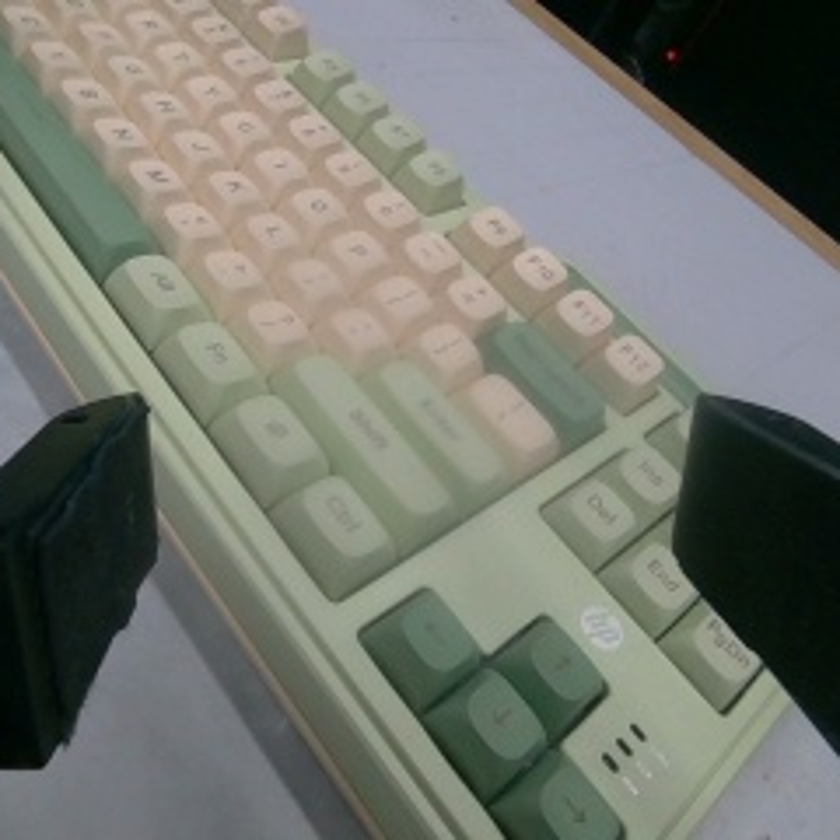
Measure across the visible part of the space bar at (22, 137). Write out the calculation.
Actual size ~ 1.8 cm
Opposite edges: (4, 152), (57, 112)
Size in pixels = sqrt((57 - 4)**2 + (152 - 112)**2) = 66 px
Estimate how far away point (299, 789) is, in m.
0.145
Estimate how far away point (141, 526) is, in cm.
9.4
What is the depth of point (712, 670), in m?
0.161
